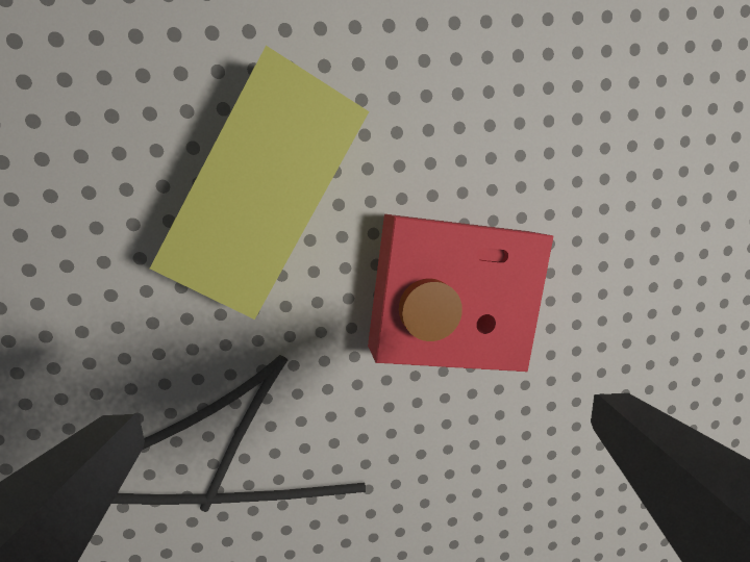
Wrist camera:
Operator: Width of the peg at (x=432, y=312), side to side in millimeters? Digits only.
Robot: 23
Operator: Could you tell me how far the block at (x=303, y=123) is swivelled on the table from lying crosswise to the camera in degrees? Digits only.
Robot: 60
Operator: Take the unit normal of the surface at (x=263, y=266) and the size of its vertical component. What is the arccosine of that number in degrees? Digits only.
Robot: 0
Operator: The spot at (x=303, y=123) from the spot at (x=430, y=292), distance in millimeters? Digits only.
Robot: 74
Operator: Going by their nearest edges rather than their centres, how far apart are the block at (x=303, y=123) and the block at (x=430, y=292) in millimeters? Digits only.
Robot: 27
